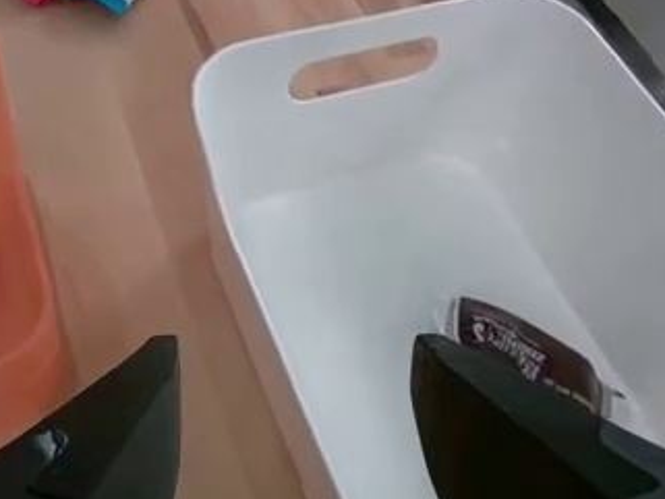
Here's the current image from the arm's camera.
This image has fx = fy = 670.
How far away from the viewer does the white tray seen at [566, 282] sit? (in millimeters) Reply in plain English.
Answer:
From where the picture was taken, the white tray seen at [566, 282] is about 269 millimeters away.
Need the farther of the spot at [537, 286] and the spot at [659, 59] from the camera. Reply in plain English.
Answer:
Ranking the spot at [537, 286] and the spot at [659, 59] by depth, the farther comes out as the spot at [659, 59].
Between the white tray seen at [566, 282] and the spot at [295, 48], how far is it? (in millimeters) Reply in plain English.
Answer:
The 3D distance between the spot at [295, 48] and the white tray seen at [566, 282] comes to 138 millimeters.
